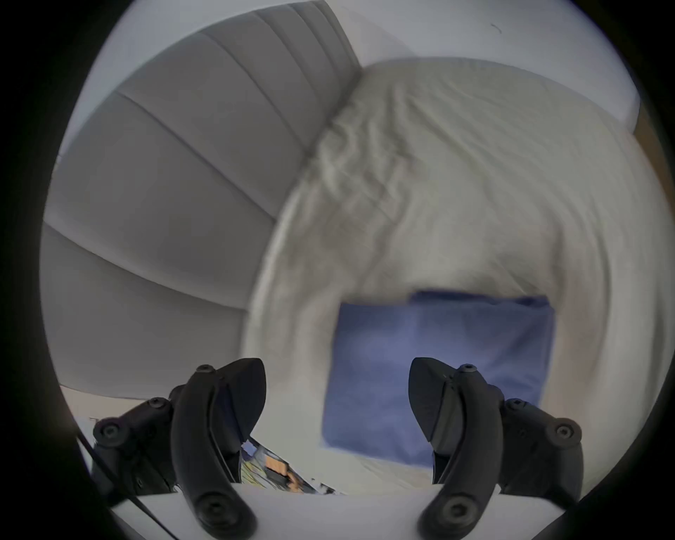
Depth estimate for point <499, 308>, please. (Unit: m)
0.158 metres
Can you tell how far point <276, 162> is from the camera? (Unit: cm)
29.8 centimetres
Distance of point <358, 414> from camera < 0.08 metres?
no
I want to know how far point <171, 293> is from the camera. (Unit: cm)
18.7 centimetres
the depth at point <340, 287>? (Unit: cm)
24.3 centimetres
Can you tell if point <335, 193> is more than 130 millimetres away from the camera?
yes
